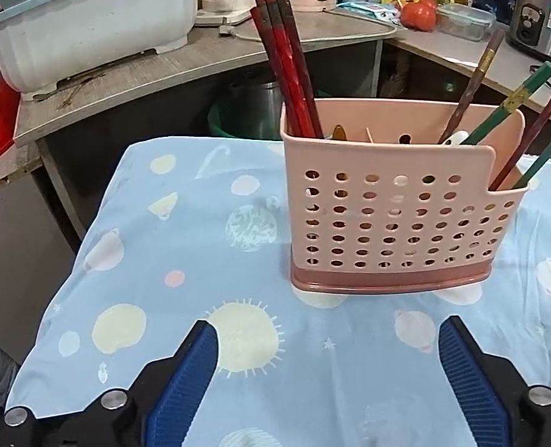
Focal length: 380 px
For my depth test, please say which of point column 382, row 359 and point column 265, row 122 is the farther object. Point column 265, row 122
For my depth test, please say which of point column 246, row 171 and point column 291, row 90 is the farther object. Point column 246, row 171
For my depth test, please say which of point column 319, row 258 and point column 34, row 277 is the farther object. Point column 34, row 277
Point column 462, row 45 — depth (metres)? About 0.745 m
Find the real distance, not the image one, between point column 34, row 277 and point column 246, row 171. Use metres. About 0.543 m
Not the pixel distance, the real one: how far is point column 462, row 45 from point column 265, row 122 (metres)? About 0.515 m
